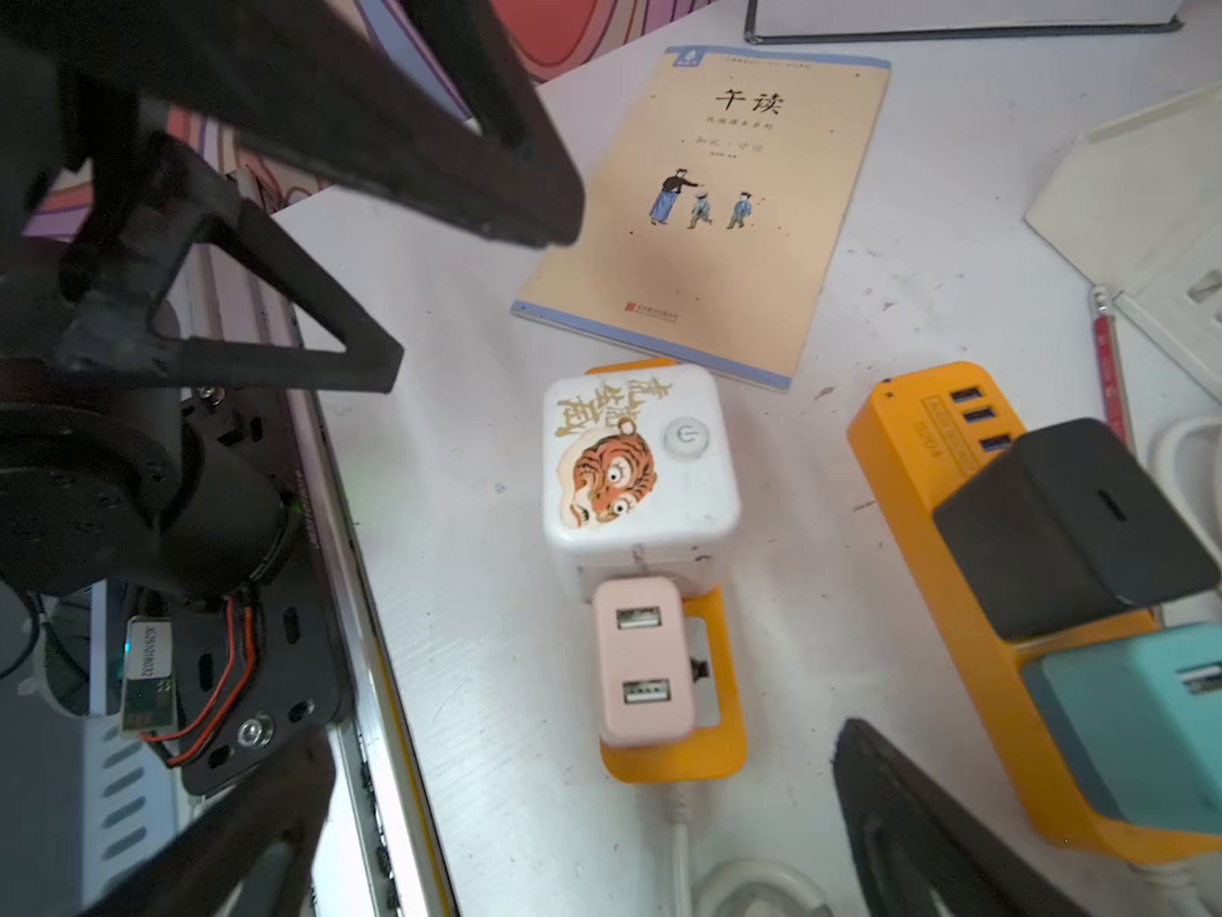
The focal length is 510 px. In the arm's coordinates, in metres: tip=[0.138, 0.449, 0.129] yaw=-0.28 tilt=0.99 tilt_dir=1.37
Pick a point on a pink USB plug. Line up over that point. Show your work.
Pink USB plug: at (644, 663)
Going straight down, the gripper lands at: (620, 761)
Error right in the picture ≈ 0.010 m
Error up in the picture ≈ 0.022 m
Picture right, in the arm's axes = (cos(yaw), sin(yaw)) = (cos(-0.28), sin(-0.28)) = (0.961, -0.276)
Picture up, in the arm's axes = (-sin(yaw), cos(yaw)) = (0.276, 0.961)
Move = error right × picture right + error up × picture up = 0.010 × (0.961, -0.276) + 0.022 × (0.276, 0.961) = (0.016, 0.018) m
New position = tip + move = (0.138, 0.449) + (0.016, 0.018) = (0.154, 0.467) m
Distance to move = √(0.016² + 0.018²) = 0.024 m
Lined up already (within 0.02 m)? 0.024 ≥ 0.02, so no
